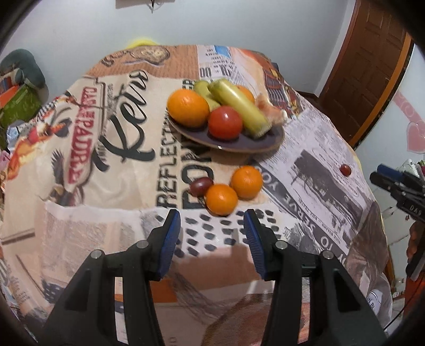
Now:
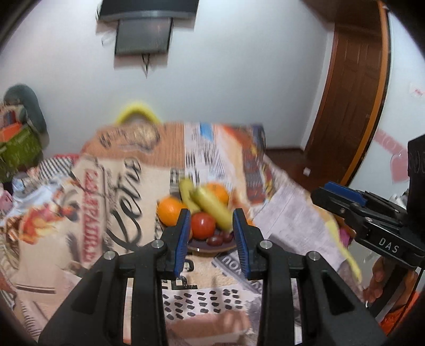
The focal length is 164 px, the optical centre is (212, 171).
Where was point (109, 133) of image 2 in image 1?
[112, 55]
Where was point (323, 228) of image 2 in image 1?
[352, 160]
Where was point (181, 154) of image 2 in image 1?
[195, 68]
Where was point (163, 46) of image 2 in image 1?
out of view
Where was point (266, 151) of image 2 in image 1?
hidden
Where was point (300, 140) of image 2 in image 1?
[314, 87]
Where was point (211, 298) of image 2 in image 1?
[239, 222]
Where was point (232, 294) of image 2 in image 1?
[266, 217]
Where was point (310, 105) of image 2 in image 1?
[327, 55]
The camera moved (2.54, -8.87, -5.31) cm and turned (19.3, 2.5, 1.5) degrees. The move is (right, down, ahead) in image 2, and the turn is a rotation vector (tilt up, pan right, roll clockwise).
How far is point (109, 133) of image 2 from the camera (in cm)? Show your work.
Match in image 1: (112, 55)
Lens distortion: too large to triangulate
Depth by eye ≈ 45.8 cm
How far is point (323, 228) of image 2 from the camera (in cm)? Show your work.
Match in image 1: (352, 160)
Lens distortion: too large to triangulate
Depth by eye ≈ 33.8 cm
